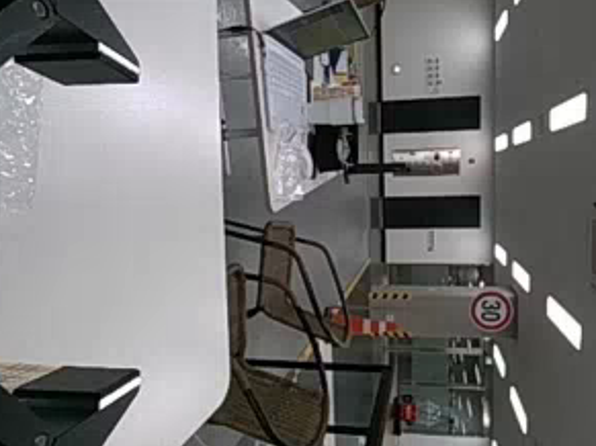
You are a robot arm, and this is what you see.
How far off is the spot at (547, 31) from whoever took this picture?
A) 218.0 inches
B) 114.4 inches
A) 218.0 inches
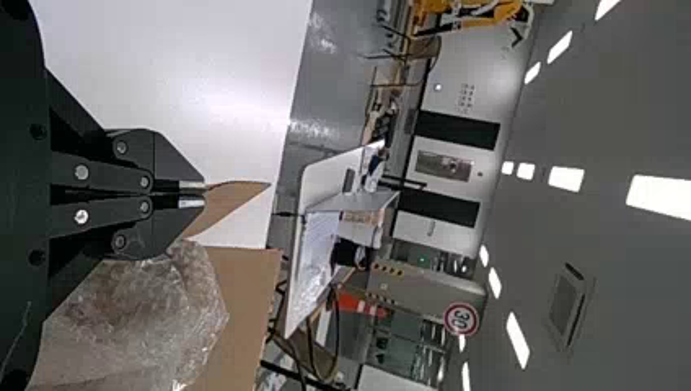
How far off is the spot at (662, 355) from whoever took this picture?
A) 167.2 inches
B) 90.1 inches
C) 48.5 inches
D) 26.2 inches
B) 90.1 inches
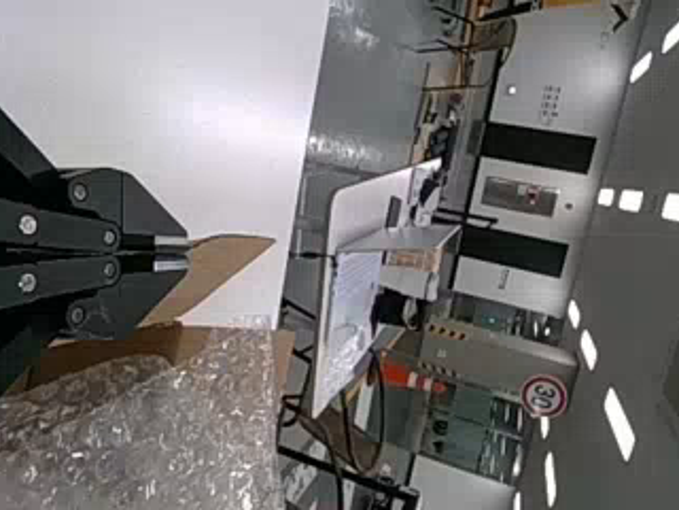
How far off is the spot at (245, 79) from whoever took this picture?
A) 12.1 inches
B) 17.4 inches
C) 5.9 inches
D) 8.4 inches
B) 17.4 inches
